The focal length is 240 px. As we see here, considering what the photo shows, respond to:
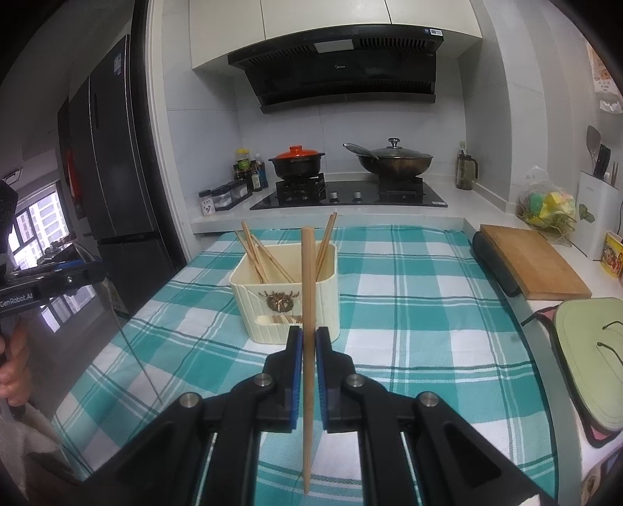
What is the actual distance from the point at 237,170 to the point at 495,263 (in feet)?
3.90

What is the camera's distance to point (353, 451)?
8.54 inches

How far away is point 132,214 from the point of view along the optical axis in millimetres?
903

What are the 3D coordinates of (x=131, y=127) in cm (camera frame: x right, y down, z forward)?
(-72.9, -58.9, 65.8)

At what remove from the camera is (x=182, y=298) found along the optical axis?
0.53 m

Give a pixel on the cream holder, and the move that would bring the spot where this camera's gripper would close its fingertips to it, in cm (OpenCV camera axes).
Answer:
(286,299), offset (-2.9, 0.5, 19.9)

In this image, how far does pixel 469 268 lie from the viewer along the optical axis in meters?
0.49

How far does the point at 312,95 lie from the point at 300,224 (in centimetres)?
70.5

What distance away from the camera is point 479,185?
0.84 meters

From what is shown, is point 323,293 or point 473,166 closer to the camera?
point 323,293

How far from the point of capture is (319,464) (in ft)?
0.68

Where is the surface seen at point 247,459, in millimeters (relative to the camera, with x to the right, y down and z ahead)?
(-14, 45, 41)

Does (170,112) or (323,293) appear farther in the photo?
(170,112)

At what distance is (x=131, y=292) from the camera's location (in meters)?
1.26

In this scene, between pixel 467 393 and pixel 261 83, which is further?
pixel 261 83

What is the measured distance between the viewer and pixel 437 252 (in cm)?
56.8

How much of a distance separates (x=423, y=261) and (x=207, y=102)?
1151 mm

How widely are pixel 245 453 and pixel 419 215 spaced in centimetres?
75.4
